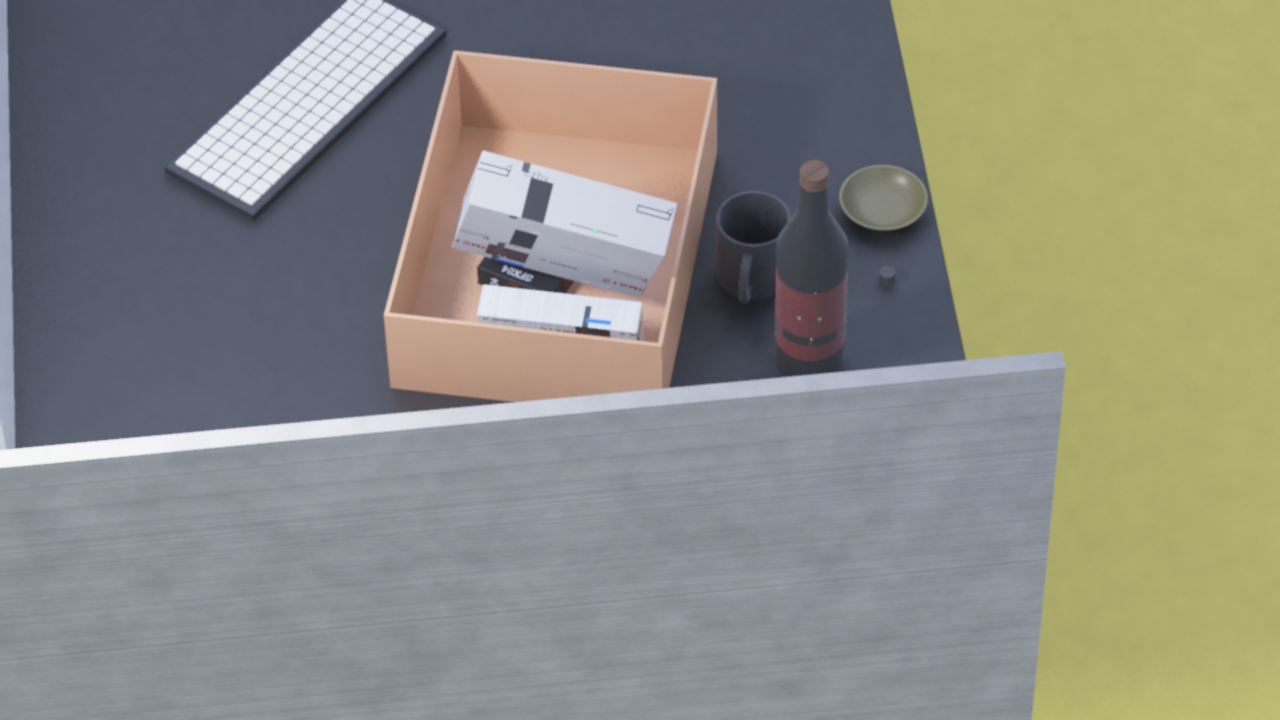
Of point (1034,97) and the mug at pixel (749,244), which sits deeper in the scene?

point (1034,97)

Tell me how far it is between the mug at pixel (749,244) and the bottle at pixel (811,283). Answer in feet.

0.5

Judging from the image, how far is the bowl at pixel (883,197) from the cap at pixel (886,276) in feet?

0.4

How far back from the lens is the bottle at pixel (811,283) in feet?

14.7

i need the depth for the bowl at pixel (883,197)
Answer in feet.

15.7

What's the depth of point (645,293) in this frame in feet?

15.4

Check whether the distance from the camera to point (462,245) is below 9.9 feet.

no

